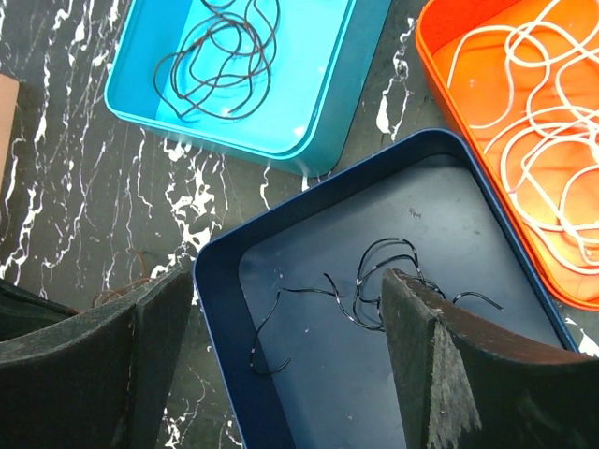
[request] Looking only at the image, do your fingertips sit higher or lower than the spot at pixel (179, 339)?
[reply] higher
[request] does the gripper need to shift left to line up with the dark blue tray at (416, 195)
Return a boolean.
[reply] false
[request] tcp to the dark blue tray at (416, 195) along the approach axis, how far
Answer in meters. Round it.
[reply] 0.11 meters
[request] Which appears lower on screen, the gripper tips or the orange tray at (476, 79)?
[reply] the gripper tips
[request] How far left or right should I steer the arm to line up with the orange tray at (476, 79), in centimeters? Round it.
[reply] right by 12 centimeters
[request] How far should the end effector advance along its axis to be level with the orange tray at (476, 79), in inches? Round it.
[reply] 6 inches
